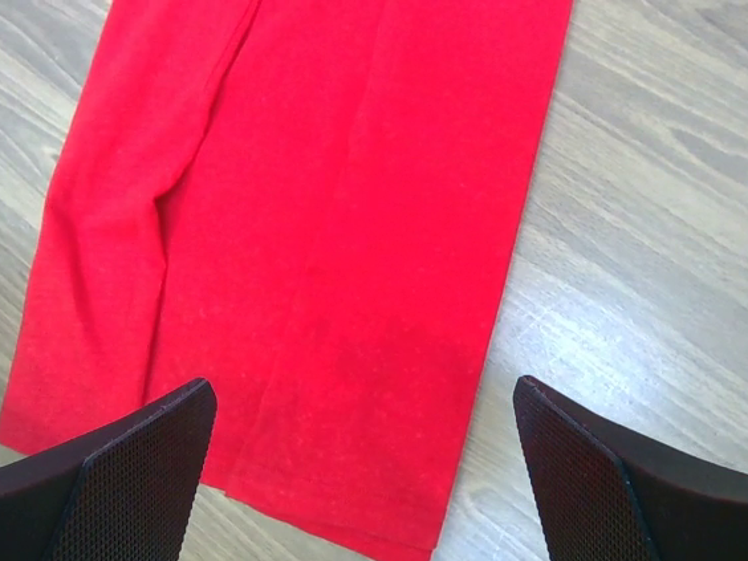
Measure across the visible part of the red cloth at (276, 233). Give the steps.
Physical size ≈ 27.3 cm
Edge pixels: (53, 177), (501, 290)
Apparent size = sqrt((501 - 53)^2 + (290 - 177)^2) = 462 px
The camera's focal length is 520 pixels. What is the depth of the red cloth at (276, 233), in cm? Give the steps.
Distance = focal length * physical size / apparent size = 520 * 27.3 / 462 = 30.7 cm
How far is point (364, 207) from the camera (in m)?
0.288
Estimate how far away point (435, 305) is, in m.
0.278
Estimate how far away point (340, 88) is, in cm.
29.4
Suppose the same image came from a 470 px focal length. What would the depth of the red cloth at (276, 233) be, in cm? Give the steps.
Distance = focal length * physical size / apparent size = 470 * 27.3 / 462 = 27.8 cm
